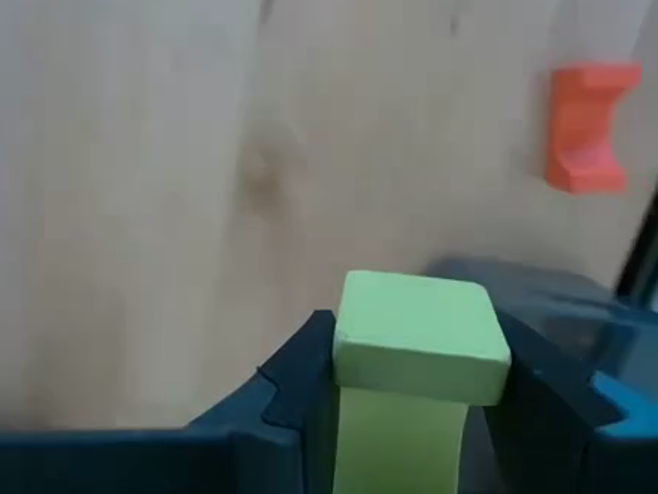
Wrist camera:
**If I'm looking through this camera, how far away is the light green block located at (420, 336) in centimetres? Spell it out.**
eight centimetres

**Before I do anything, I need to know how wide the light green block located at (420, 336) is. (Unit: centimetres) Spell it out.**
three centimetres

